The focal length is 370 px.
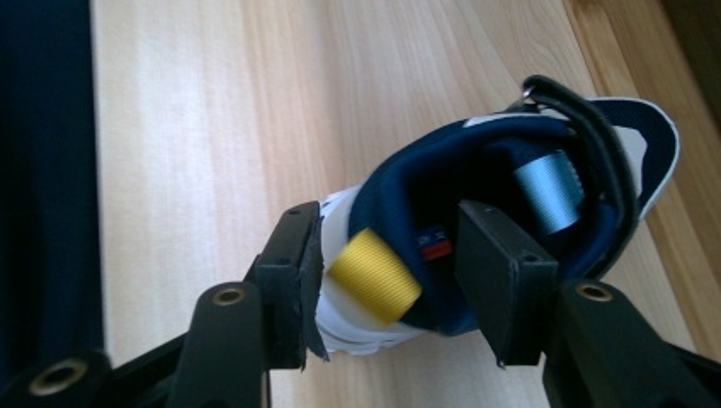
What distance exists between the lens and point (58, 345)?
226 mm

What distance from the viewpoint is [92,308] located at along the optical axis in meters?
0.232

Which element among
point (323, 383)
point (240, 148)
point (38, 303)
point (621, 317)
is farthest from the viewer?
point (38, 303)

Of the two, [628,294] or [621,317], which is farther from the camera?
[628,294]

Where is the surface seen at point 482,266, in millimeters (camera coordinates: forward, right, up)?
(83, 27, -14)

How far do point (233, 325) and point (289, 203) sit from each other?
5.69 inches

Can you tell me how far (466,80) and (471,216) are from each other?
0.175 meters

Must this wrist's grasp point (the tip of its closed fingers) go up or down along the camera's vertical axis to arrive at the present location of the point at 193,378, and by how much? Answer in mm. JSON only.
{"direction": "down", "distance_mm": 17}

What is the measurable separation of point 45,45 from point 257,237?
21.8 cm

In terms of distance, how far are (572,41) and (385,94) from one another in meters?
0.145

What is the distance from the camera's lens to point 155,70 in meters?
0.210

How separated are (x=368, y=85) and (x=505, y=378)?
18.3 centimetres

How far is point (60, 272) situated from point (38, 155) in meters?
0.081

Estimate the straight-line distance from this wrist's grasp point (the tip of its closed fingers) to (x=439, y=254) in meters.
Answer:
0.019

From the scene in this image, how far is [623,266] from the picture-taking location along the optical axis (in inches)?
8.66

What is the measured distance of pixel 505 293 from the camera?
2.85 inches

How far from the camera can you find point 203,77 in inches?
8.41

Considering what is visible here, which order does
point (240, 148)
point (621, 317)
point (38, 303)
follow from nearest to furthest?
point (621, 317) → point (240, 148) → point (38, 303)

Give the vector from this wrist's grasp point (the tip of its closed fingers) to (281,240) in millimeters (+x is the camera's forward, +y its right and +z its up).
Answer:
(-31, -26, -2)

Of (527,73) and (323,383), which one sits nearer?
(323,383)

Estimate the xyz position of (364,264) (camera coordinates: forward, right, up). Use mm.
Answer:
(109, 1, -18)

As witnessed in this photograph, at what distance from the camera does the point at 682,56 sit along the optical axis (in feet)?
0.875

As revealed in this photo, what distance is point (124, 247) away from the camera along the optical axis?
0.607 ft

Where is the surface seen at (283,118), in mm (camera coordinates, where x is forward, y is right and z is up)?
(214, -44, 50)

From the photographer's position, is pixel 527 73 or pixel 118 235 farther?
pixel 527 73

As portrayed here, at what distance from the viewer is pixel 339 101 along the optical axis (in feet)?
0.728

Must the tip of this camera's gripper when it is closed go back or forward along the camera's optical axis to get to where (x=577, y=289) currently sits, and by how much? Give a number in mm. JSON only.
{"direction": "back", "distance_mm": 45}
